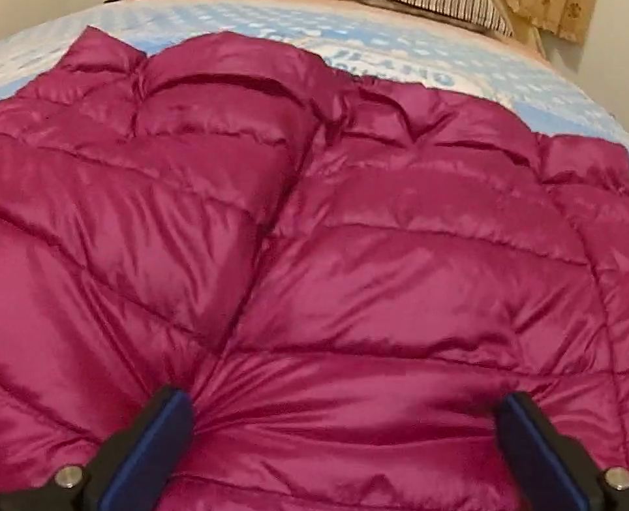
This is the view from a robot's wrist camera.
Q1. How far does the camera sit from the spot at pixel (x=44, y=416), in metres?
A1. Roughly 0.085 m.

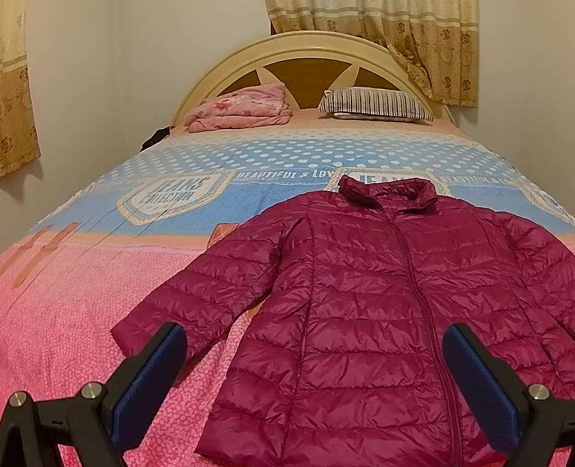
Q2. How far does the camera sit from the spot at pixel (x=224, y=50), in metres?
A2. Roughly 1.800 m.

